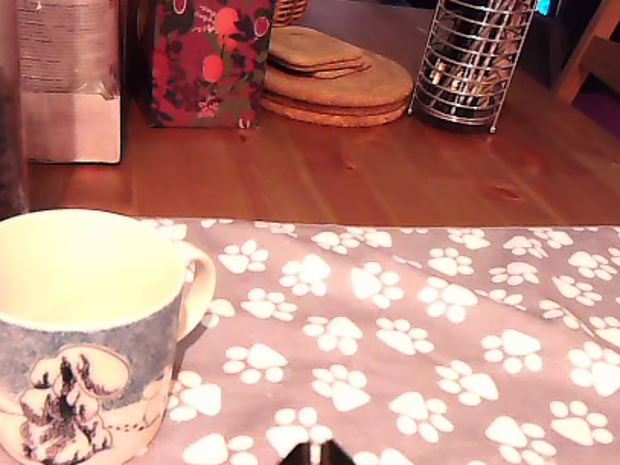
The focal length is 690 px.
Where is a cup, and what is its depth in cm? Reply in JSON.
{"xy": [79, 301], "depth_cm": 29.1}
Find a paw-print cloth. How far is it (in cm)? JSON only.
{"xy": [550, 392], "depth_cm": 34.8}
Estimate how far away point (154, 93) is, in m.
0.550
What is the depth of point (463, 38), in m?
0.589
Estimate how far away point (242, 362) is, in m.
0.344
